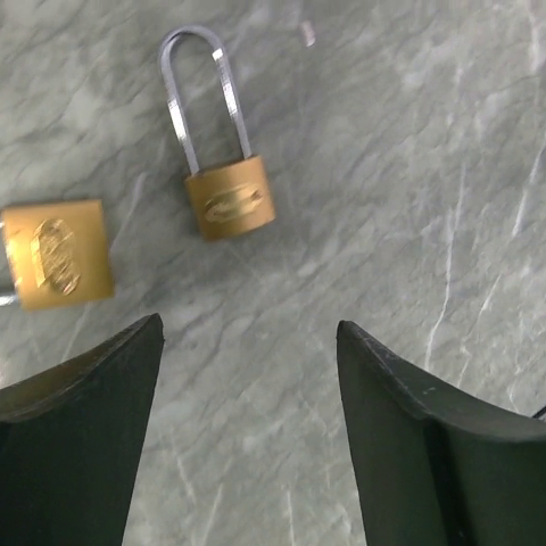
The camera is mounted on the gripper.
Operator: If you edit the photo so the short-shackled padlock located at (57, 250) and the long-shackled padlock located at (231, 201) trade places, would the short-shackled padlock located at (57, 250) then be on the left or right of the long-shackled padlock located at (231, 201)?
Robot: Right.
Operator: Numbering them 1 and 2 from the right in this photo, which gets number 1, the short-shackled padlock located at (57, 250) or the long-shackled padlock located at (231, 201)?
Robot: The long-shackled padlock.
